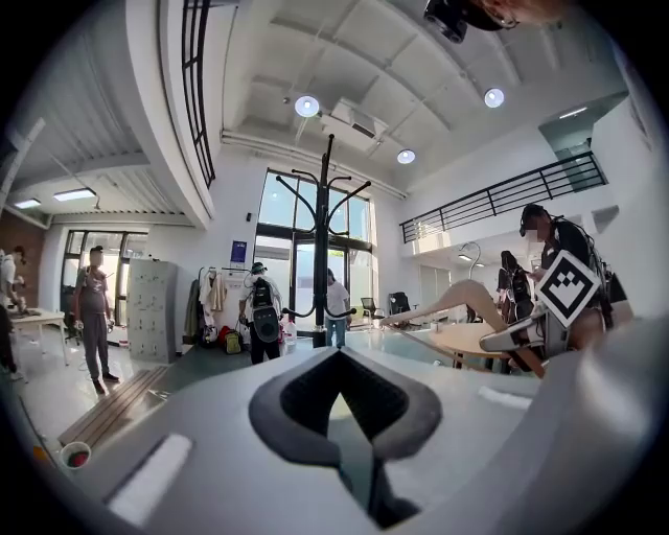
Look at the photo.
How far away does the spot at (x=377, y=275) sit from the point where this was shot (metres)?
Answer: 4.93
Is the spot at (x=446, y=226) nearer to the point the photo was taken from than the spot at (x=211, y=266)? Return a boolean.
Answer: false
please estimate depth for the spot at (x=389, y=203)
Answer in metres.
Answer: 5.62
Out of the spot at (x=268, y=188) and the spot at (x=235, y=205), which one is the farther away?
Answer: spot at (x=268, y=188)
What's the length of the vector from the spot at (x=235, y=205) to the spot at (x=389, y=203) (metres)?
Answer: 5.11
i need the depth for the spot at (x=296, y=261)
Answer in metres.
Answer: 4.02
If you stretched a string from the spot at (x=211, y=266) straight to the spot at (x=446, y=226), how long would it be (metres)?
Answer: 6.25
